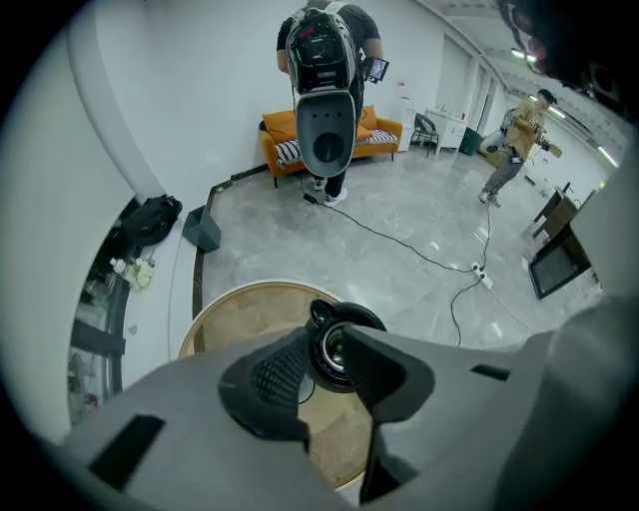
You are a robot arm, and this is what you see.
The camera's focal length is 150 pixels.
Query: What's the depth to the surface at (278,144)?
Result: 1456 millimetres
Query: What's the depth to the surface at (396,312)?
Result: 781 millimetres
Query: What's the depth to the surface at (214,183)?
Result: 1694 millimetres
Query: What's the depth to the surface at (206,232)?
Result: 979 millimetres
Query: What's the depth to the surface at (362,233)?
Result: 1138 millimetres
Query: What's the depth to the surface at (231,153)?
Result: 1538 millimetres
